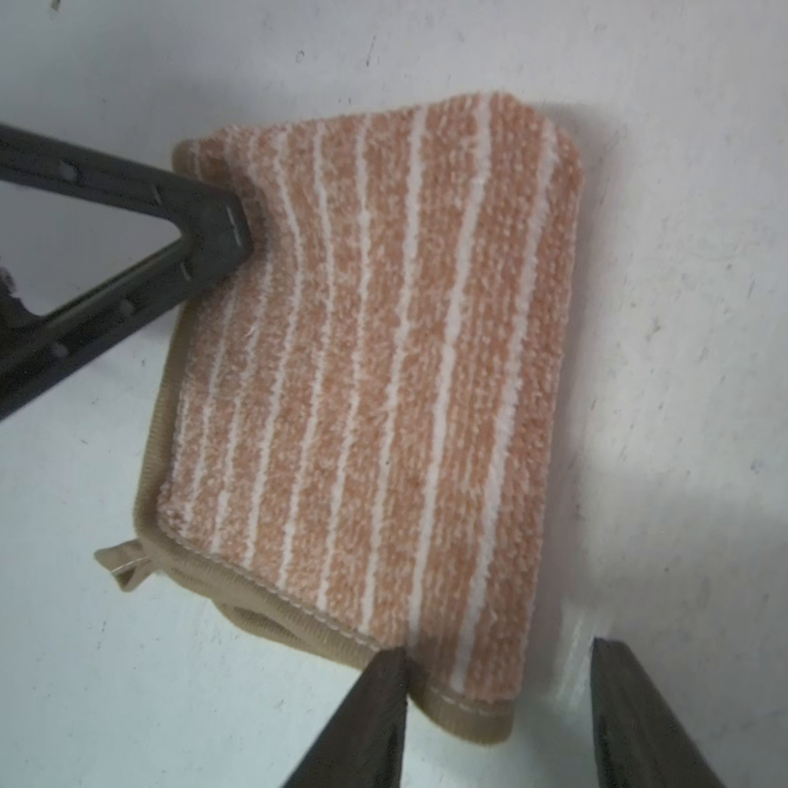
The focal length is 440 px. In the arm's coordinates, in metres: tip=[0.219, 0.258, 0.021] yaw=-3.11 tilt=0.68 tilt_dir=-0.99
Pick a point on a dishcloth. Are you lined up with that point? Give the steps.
Dishcloth: at (370, 375)
Where the gripper would land if lowered vertically: (468, 657)
Gap right in the image: about -0.024 m
Gap up in the image: about 0.058 m
Image right, in the arm's axes = (cos(yaw), sin(yaw)) = (cos(-3.11), sin(-3.11)) = (-1.000, -0.032)
Image up, in the arm's axes = (-sin(yaw), cos(yaw)) = (0.032, -1.000)
Move = gap right * image right + gap up * image up = -0.024 * (-1.000, -0.032) + 0.058 * (0.032, -1.000) = (0.026, -0.057) m
Target = tip + move = (0.219, 0.258) + (0.026, -0.057) = (0.245, 0.201) m
Length of the move = sqrt(0.026^2 + (-0.057)^2) = 0.063 m
Lined up (within 0.02 m)? 0.063 >= 0.02, so no
